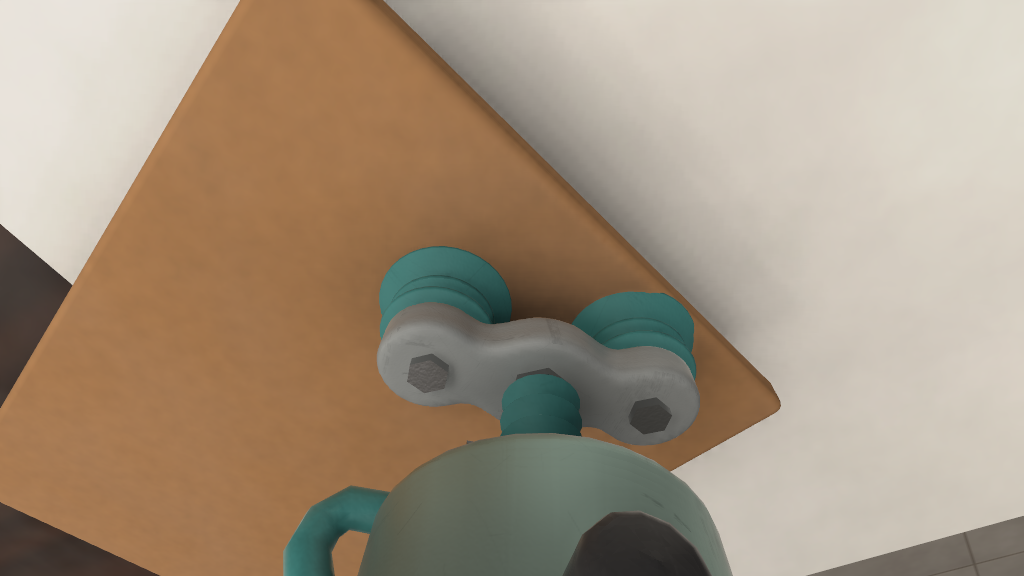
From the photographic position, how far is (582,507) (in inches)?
2.27

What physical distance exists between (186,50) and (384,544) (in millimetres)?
135

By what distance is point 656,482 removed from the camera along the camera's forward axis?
0.07m

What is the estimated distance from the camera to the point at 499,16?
128 millimetres

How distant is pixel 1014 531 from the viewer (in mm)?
1340

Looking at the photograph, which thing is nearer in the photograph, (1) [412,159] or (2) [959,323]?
(1) [412,159]

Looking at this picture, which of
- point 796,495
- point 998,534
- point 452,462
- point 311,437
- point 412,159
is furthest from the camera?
point 998,534

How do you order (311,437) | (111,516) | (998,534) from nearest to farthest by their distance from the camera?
(311,437) → (111,516) → (998,534)

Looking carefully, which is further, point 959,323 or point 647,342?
point 959,323

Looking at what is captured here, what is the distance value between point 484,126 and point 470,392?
56 mm

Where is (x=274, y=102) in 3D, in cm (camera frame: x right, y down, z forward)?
(-4.9, -3.8, 10.7)

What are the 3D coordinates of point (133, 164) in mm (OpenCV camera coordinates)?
(-109, -36, 151)

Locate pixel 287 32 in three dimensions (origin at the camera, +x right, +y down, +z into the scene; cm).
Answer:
(-4.3, -4.9, 10.0)

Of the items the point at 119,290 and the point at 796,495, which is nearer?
the point at 119,290

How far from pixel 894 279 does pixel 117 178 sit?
23.5cm

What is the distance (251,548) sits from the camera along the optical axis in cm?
19.1

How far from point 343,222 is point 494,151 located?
3.9 centimetres

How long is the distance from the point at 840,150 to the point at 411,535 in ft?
0.47

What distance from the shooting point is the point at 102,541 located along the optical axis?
0.634 ft

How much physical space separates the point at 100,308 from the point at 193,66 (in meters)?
0.07

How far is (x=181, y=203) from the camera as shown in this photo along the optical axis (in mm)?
120

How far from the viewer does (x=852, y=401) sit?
186 mm

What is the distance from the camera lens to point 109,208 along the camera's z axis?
0.521 ft
